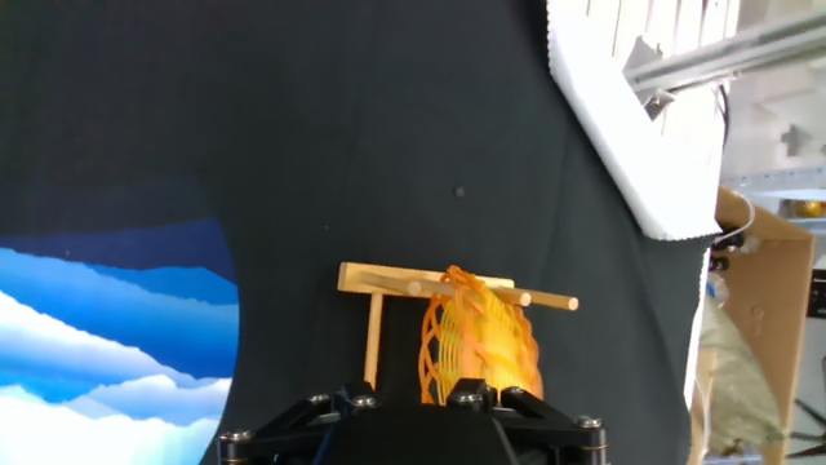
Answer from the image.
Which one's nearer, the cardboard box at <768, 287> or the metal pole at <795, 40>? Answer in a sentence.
Out of the cardboard box at <768, 287> and the metal pole at <795, 40>, closest to the camera is the metal pole.
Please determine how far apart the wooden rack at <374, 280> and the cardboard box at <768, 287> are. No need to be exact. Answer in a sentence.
Taking depth into account, the wooden rack at <374, 280> and the cardboard box at <768, 287> are 174 centimeters apart.
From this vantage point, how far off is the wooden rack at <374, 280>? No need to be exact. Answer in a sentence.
From the viewpoint of this photo, the wooden rack at <374, 280> is 41 centimeters away.
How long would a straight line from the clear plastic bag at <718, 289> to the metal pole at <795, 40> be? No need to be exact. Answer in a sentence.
The segment joining the clear plastic bag at <718, 289> and the metal pole at <795, 40> has a length of 156 centimeters.
